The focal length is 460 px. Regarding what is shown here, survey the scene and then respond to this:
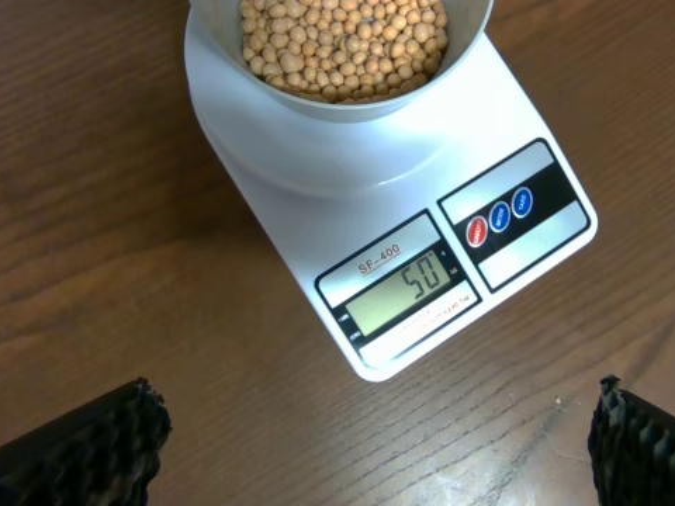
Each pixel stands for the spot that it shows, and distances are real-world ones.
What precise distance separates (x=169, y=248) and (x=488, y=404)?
7.32 inches

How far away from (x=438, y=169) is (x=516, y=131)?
0.154 ft

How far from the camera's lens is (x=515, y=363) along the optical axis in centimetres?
23.6

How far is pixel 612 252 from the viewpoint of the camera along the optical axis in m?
0.242

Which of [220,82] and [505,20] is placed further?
[505,20]

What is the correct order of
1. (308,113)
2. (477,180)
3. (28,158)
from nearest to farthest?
(308,113) < (477,180) < (28,158)

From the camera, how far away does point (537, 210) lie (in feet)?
0.747

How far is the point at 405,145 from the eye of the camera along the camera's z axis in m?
0.215

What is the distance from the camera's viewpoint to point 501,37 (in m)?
0.256

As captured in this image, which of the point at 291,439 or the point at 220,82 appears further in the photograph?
the point at 291,439

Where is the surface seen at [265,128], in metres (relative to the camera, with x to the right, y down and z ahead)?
(-0.032, -0.056, 0.210)

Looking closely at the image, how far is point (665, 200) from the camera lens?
0.245 meters

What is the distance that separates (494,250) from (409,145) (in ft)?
0.225

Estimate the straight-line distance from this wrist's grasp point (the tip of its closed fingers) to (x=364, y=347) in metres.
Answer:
0.128

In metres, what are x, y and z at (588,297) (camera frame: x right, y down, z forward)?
(0.139, 0.025, 0.239)

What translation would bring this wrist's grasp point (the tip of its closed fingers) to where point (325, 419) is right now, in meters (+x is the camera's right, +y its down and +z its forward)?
(-0.014, 0.051, 0.140)

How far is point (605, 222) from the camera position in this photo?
244mm

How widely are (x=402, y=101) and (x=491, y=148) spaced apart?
80 millimetres

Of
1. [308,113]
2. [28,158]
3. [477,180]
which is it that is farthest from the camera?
[28,158]

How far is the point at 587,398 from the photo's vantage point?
0.234 metres

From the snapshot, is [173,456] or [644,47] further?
[644,47]

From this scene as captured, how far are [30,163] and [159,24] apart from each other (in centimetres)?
10.1

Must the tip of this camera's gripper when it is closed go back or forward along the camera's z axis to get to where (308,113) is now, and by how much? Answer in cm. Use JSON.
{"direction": "forward", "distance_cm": 9.7}

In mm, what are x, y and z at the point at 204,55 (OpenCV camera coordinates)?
(-59, -88, 210)

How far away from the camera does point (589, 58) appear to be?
254 mm

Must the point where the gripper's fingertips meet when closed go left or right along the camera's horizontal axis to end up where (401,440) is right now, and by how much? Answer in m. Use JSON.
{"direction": "right", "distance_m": 0.025}
